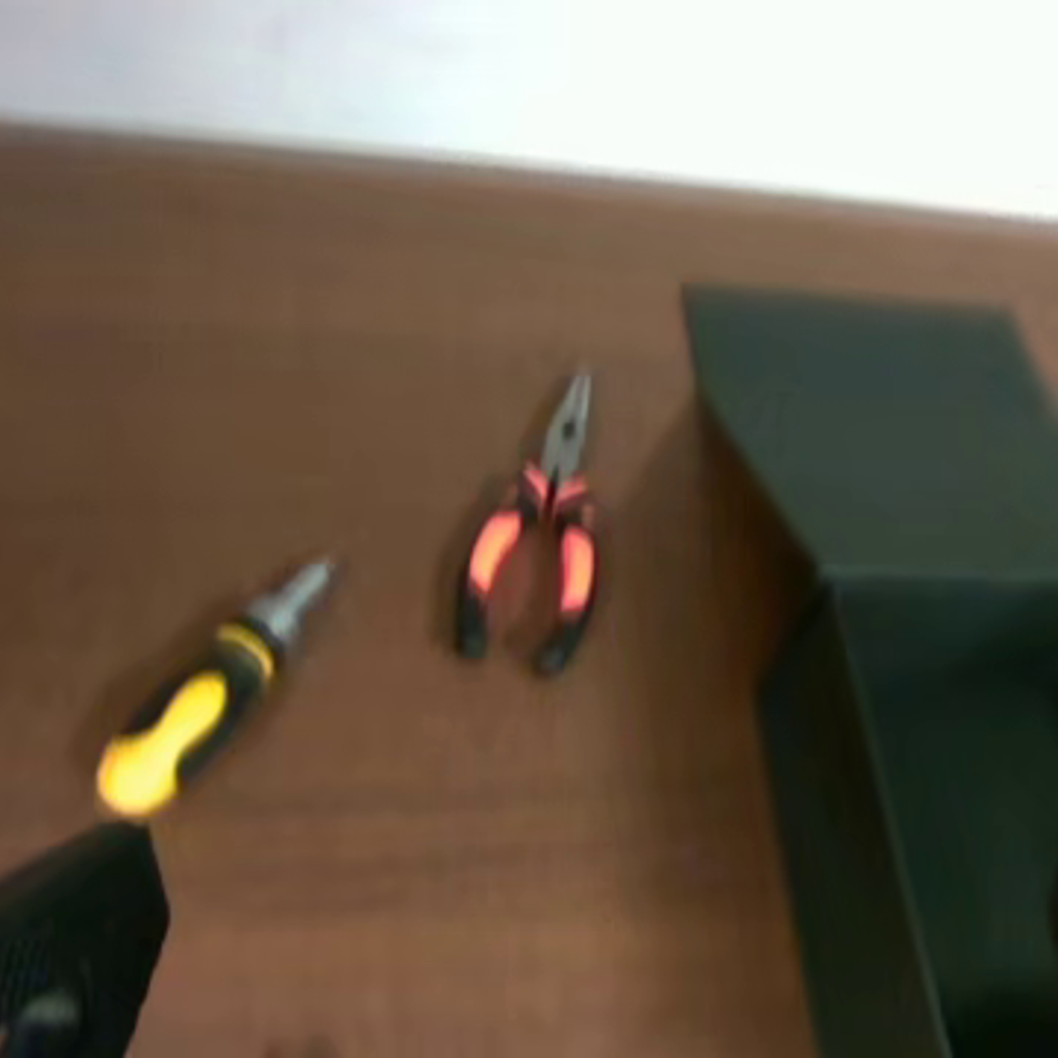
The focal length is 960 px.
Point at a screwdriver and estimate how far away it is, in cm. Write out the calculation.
Position in the image: (183, 724)
Edge pixels: (105, 804), (331, 578)
Size in pixels = sqrt((331 - 105)**2 + (804 - 578)**2) = 320 px
Actual size ~ 11.1 cm
Distance = focal length * actual size / size in pixels = 960 * 11.1 / 320 = 33.3 cm
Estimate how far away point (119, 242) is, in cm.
47.4
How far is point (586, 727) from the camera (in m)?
0.36
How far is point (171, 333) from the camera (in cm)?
44.5
